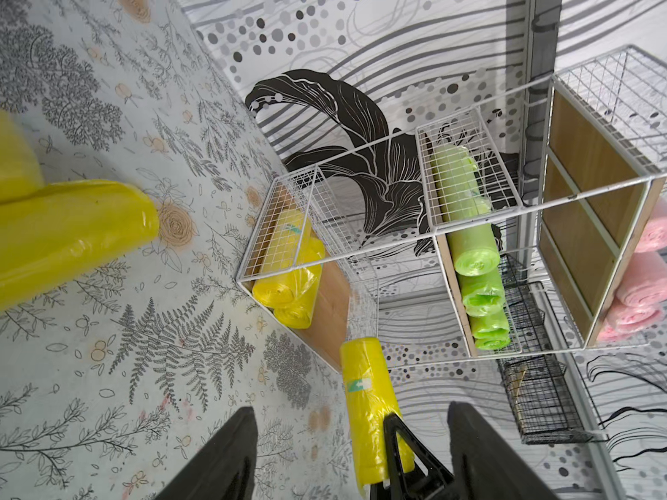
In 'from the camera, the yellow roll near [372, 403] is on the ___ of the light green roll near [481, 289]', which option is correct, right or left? left
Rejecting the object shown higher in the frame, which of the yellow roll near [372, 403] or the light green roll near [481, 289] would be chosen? the yellow roll
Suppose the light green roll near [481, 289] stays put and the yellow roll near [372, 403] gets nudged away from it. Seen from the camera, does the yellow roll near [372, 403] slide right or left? left
